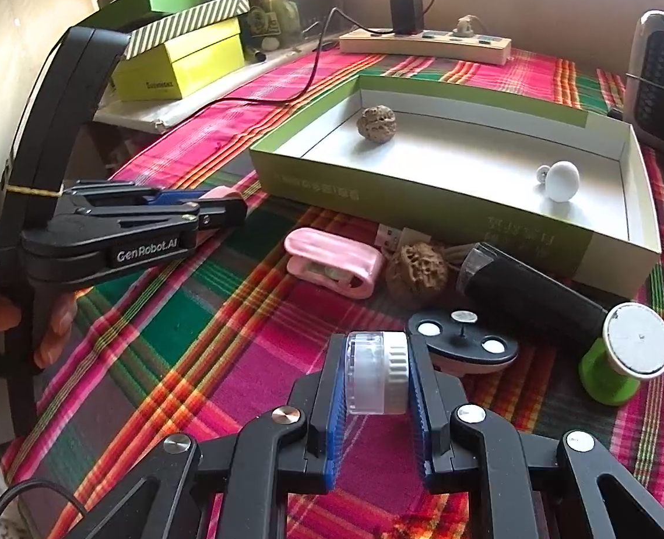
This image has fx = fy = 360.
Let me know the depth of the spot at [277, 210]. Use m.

About 0.230 m

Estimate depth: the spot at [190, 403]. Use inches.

About 5.9 in

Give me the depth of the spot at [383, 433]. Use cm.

About 12.7 cm

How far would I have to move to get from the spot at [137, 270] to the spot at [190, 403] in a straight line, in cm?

About 6.4 cm

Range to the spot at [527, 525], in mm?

About 40 mm

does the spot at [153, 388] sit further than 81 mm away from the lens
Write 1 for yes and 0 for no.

1

